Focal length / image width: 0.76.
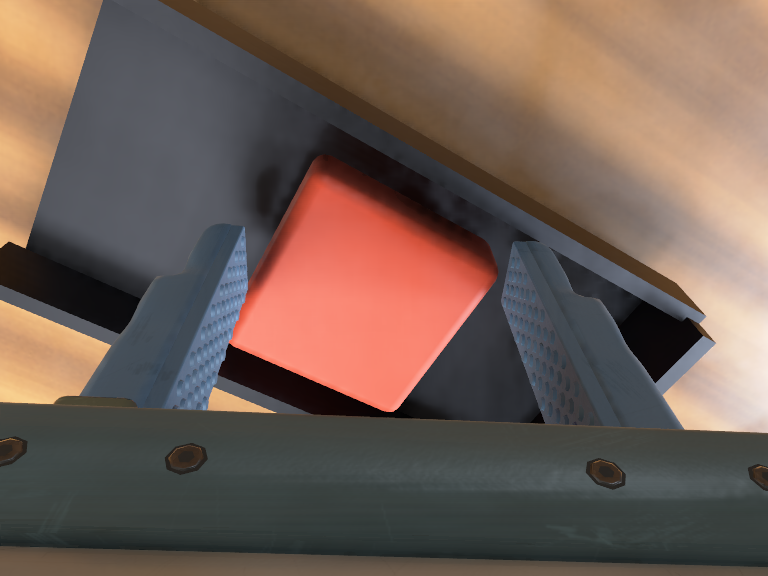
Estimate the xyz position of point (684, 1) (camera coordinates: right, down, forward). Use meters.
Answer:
(0.084, -0.080, 0.164)

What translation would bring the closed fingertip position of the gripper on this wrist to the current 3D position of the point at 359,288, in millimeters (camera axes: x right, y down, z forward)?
(-5, 7, 2)

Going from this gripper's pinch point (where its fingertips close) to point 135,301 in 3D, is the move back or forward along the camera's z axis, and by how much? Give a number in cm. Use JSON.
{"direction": "forward", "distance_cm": 2.5}

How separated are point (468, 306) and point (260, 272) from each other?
6.0 cm

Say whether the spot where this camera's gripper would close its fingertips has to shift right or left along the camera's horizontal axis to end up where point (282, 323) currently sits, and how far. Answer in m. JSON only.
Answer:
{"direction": "left", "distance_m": 0.028}

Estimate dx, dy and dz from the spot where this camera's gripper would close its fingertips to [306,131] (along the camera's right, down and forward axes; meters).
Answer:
(-0.020, -0.037, 0.001)

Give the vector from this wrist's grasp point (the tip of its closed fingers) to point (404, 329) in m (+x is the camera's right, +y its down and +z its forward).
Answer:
(0.008, 0.019, 0.009)

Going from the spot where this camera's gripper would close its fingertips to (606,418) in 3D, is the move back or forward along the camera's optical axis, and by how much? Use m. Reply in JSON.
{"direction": "back", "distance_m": 0.063}

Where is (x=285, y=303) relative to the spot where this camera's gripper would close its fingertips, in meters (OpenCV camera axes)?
(-0.026, 0.011, 0.004)

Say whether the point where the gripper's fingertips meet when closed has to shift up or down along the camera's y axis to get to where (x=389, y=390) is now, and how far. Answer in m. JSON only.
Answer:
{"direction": "down", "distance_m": 0.038}

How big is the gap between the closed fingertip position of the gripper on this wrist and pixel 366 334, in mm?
22

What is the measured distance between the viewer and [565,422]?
0.114 meters

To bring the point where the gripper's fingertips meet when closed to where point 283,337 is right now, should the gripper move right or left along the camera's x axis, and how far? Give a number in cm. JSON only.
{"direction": "left", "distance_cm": 2.8}

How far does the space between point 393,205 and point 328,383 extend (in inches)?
2.37

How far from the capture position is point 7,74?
0.171m

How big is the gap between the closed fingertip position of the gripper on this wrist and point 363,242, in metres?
0.009

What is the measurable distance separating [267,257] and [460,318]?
5.8 centimetres

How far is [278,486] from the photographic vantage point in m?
0.067

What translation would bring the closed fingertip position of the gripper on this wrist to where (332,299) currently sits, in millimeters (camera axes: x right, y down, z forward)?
(-13, 10, 3)

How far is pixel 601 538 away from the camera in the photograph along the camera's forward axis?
0.064 meters
